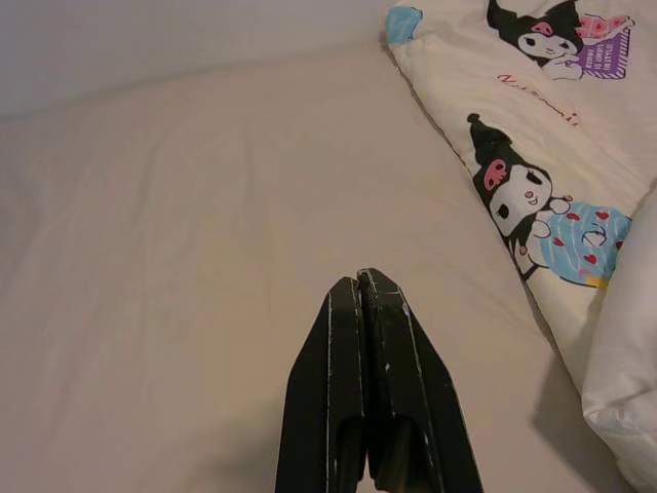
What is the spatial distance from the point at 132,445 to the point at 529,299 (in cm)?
42.6

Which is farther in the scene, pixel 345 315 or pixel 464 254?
pixel 464 254

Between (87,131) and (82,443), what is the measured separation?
0.611m

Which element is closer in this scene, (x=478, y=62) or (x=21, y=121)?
(x=478, y=62)

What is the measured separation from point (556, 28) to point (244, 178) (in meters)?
0.629

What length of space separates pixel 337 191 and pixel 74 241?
35.2cm

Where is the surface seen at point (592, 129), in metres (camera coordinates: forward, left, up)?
(0.607, -0.375, 0.169)

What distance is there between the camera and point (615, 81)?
677mm

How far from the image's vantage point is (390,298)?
0.086 m

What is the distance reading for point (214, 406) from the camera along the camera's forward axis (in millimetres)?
409

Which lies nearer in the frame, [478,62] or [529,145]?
[529,145]

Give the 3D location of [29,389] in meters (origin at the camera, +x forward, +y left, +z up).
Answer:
(0.418, 0.306, -0.143)

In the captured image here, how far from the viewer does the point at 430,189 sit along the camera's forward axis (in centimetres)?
57.2

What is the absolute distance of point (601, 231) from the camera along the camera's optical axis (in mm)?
459

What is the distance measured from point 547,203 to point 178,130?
615mm

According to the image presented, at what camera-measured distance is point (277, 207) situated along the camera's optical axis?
57.4cm

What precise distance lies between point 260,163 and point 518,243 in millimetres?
384

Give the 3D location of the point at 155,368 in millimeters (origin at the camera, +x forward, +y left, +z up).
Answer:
(435, 186, -127)

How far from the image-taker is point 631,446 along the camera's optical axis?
28.3cm

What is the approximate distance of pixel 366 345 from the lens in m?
0.081

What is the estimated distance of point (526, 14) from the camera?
0.781 m

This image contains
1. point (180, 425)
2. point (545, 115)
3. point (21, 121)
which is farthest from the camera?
point (21, 121)

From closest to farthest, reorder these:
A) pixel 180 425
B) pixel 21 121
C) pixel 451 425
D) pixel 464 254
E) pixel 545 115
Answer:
pixel 451 425
pixel 180 425
pixel 464 254
pixel 545 115
pixel 21 121
